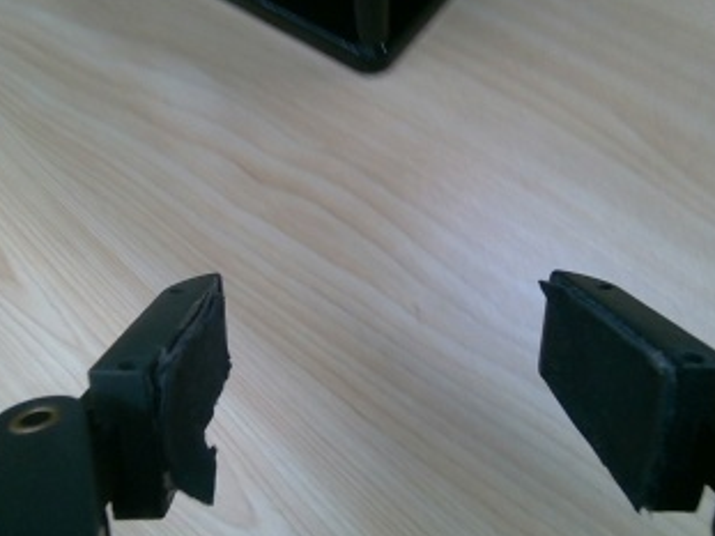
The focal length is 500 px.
The camera is separated from the spot at pixel [555, 376] by 0.10 m.
From the viewpoint of this photo, the spot at pixel [470, 40] is 0.26 m away.
The direct distance between the spot at pixel [249, 265] and the spot at pixel [674, 277] works out to 0.18 m.
